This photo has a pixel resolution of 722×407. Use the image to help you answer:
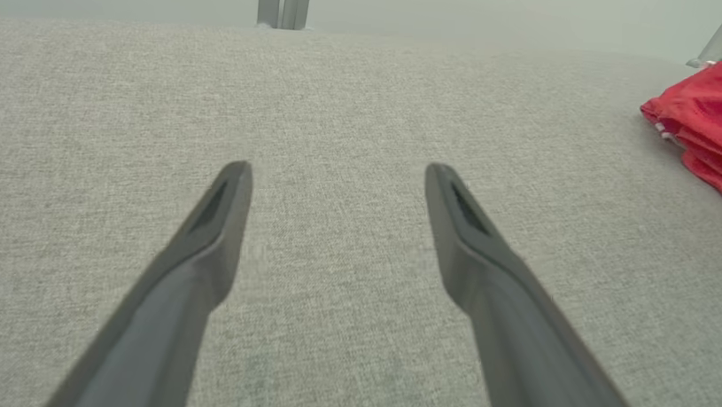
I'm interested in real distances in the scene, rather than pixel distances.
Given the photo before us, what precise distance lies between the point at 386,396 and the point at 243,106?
0.175 metres

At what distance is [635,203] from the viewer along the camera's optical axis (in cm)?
27.2

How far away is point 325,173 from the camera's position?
8.83 inches

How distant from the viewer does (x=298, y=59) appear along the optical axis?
1.033 feet

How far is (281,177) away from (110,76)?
0.439 feet

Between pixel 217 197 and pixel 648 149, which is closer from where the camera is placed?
pixel 217 197

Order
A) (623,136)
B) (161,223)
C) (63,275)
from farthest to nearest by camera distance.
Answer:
1. (623,136)
2. (161,223)
3. (63,275)

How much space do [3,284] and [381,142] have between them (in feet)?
0.621

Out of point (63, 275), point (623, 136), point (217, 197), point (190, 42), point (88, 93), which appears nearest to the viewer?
point (217, 197)

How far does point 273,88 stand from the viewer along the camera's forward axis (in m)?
0.274

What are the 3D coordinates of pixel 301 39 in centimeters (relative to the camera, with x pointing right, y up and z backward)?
(-5.1, 14.2, -35.6)

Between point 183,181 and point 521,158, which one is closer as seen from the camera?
point 183,181

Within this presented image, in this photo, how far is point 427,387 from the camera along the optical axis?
0.165 m

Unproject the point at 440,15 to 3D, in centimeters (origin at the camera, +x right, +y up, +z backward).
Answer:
(13.9, 32.6, -72.5)

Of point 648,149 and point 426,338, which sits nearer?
point 426,338

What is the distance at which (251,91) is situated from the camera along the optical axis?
0.869ft

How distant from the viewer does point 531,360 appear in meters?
0.066

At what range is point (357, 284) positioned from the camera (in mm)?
184

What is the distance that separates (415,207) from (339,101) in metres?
0.098

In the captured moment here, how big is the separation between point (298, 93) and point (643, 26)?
0.931 metres

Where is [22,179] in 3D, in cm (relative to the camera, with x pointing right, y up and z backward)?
(-15.1, 1.0, -17.8)

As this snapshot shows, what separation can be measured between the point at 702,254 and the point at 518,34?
2.162 ft

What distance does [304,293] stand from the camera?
175mm
